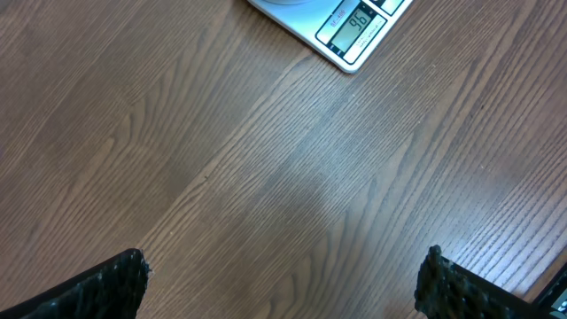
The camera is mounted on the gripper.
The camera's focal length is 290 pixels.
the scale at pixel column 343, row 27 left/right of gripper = right
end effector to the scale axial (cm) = 29.2
